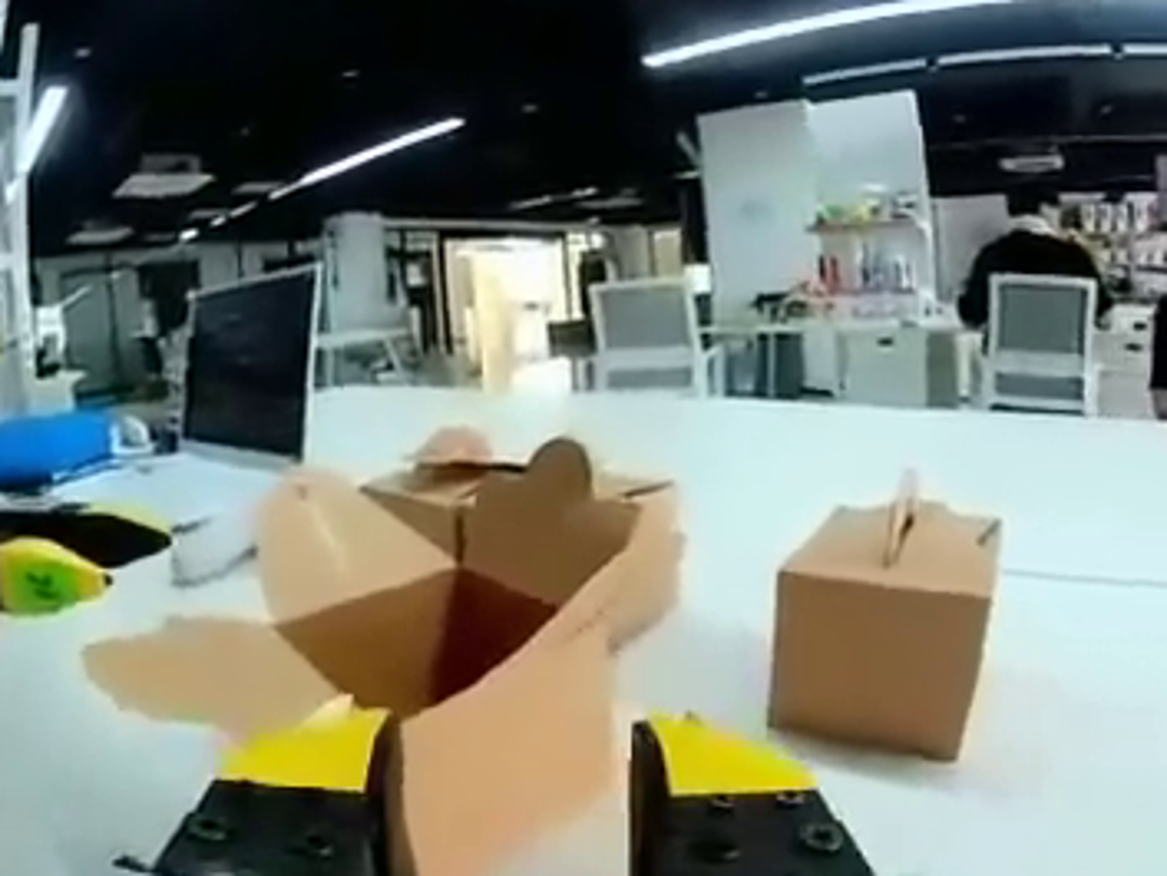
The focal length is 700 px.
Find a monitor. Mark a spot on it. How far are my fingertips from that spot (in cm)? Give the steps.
Where the fingertips would meet: pixel (572, 678), depth ≈ 12.8 cm
Monitor: pixel (249, 365), depth ≈ 85.3 cm
Forward = object depth - fingertip depth = 85.3 - 12.8 = 72.5 cm
Right of the fingertips ≈ -35.3 cm
Down from the fingertips ≈ -9.3 cm
Distance = √(forward² + right² + down²) = √(72.5² + (-35.3)² + (-9.3)²) = 81.2 cm
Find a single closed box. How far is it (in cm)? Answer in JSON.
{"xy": [887, 623], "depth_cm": 24.6}
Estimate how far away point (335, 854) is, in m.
0.069
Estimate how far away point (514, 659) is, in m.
0.215
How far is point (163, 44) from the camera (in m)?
3.282
